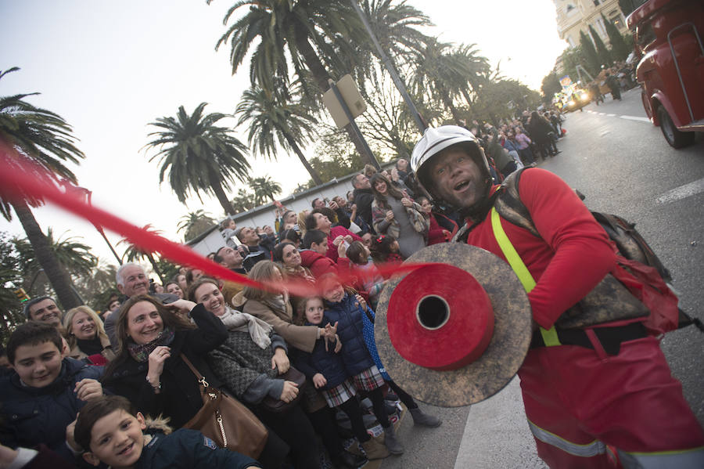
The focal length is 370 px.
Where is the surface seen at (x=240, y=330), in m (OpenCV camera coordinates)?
(-1.03, 0.89, 3.43)

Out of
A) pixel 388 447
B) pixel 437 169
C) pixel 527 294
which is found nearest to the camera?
pixel 527 294

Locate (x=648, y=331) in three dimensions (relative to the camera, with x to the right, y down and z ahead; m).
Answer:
(1.11, 0.36, 1.39)

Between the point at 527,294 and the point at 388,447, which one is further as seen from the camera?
the point at 388,447

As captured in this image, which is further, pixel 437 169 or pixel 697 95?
pixel 697 95

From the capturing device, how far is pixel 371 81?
72.0ft

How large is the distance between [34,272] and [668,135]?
33537 mm

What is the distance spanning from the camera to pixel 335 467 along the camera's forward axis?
3.60 m

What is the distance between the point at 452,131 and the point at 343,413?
12.0 feet

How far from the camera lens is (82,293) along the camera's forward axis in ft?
139

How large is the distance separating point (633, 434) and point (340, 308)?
2704 millimetres

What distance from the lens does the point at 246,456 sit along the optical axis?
242cm

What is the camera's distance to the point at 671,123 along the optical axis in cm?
689

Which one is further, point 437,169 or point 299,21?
point 299,21

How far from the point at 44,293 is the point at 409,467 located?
3688 centimetres

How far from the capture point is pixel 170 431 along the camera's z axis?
2467 mm

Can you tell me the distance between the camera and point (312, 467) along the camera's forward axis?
3.17 m

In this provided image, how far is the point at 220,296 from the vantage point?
3629 mm

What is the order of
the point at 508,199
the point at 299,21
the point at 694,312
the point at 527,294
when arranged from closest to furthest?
1. the point at 527,294
2. the point at 508,199
3. the point at 694,312
4. the point at 299,21

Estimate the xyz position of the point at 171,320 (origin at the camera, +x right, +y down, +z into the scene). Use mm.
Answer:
(-1502, 717, 3092)

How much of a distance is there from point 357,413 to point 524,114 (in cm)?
2430

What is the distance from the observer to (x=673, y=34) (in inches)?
217

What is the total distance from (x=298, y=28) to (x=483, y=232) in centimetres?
1512
